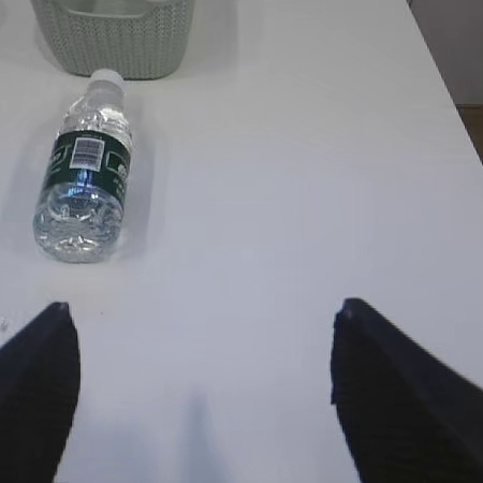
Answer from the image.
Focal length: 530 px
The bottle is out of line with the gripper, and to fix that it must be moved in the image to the right.
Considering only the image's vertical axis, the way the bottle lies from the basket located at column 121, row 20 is down.
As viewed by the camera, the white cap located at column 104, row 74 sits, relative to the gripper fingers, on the left.
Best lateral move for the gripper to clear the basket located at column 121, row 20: right.
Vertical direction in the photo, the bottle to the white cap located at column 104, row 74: up.
